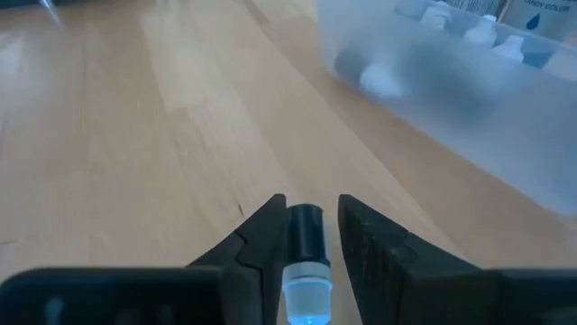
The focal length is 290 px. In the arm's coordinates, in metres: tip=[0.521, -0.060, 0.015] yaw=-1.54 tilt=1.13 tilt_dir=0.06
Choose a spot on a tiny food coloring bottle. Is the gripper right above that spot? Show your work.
Tiny food coloring bottle: at (305, 236)
Where the gripper would land: (315, 210)
Offset right in the picture ≈ -0.004 m
Offset up in the picture ≈ -0.014 m
Picture right, in the arm's axes = (cos(yaw), sin(yaw)) = (cos(-1.54), sin(-1.54)) = (0.031, -1.000)
Picture up, in the arm's axes = (-sin(yaw), cos(yaw)) = (1.000, 0.031)
Move = offset right * picture right + offset up * picture up = -0.004 * (0.031, -1.000) + (-0.014) * (1.000, 0.031) = (-0.014, 0.004) m
New position = tip + move = (0.521, -0.060) + (-0.014, 0.004) = (0.507, -0.056) m
Distance to move = sqrt((-0.014)^2 + 0.004^2) = 0.015 m
Lined up (within 0.02 m)? 0.015 < 0.02, so yes
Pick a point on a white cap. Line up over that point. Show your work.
White cap: at (306, 288)
Where the gripper would land: (315, 210)
Offset right in the picture ≈ -0.004 m
Offset up in the picture ≈ -0.030 m
Picture right, in the arm's axes = (cos(yaw), sin(yaw)) = (cos(-1.54), sin(-1.54)) = (0.031, -1.000)
Picture up, in the arm's axes = (-sin(yaw), cos(yaw)) = (1.000, 0.031)
Move = offset right * picture right + offset up * picture up = -0.004 * (0.031, -1.000) + (-0.030) * (1.000, 0.031) = (-0.030, 0.003) m
New position = tip + move = (0.521, -0.060) + (-0.030, 0.003) = (0.491, -0.057) m
Distance to move = sqrt((-0.030)^2 + 0.003^2) = 0.030 m
Lined up before moving (within 0.02 m)? 0.030 >= 0.02, so no
